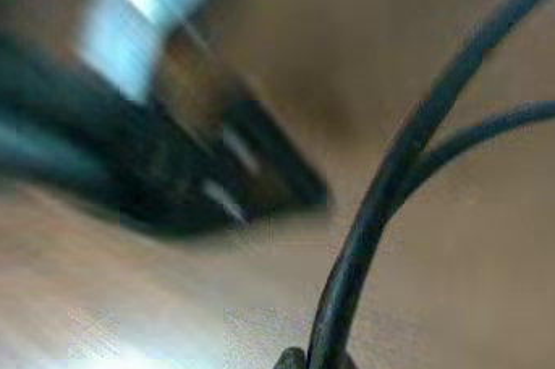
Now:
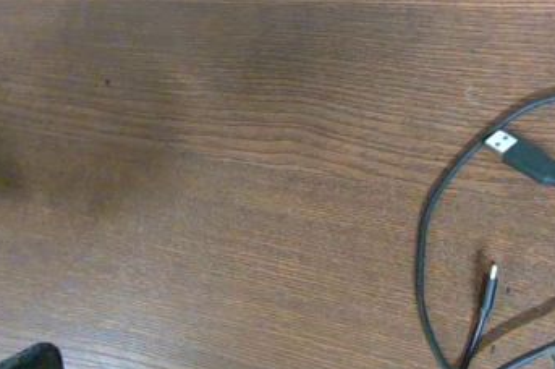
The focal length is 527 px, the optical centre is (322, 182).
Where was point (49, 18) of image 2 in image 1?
out of view
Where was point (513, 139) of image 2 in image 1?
out of view
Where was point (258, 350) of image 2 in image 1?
out of view
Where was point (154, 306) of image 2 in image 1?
[538, 316]
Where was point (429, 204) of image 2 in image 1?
out of view
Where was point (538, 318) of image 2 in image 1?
out of view
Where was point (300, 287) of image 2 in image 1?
out of view
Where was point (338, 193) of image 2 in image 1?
out of view
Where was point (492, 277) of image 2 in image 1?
out of view
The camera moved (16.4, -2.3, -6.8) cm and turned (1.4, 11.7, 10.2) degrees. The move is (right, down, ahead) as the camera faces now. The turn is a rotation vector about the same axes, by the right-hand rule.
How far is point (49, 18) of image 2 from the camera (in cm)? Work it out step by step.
In image 1: out of view, so can't triangulate
Depth ~ 40.2 cm
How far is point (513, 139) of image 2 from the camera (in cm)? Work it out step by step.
In image 1: out of view, so can't triangulate
Depth ~ 27.3 cm
